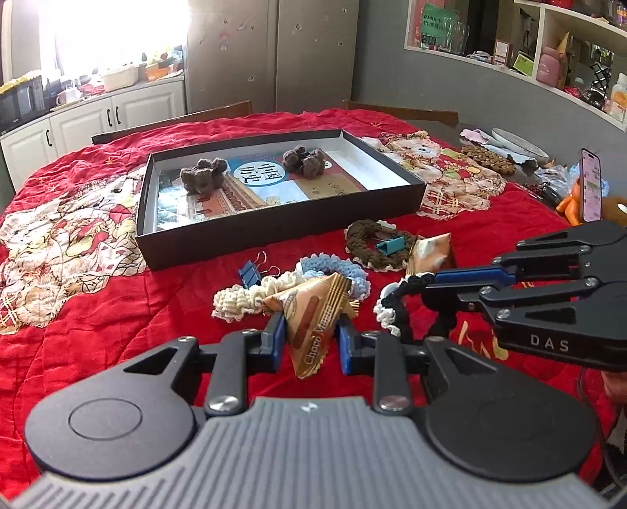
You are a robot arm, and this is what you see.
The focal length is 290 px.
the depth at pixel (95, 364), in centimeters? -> 16.2 cm
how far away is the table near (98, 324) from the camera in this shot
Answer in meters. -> 0.190 m
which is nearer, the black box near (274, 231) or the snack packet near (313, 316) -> the snack packet
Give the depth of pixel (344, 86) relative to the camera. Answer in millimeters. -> 1480 mm
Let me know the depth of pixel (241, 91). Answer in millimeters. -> 1283 mm
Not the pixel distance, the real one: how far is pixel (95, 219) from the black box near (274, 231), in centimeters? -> 24.4 cm
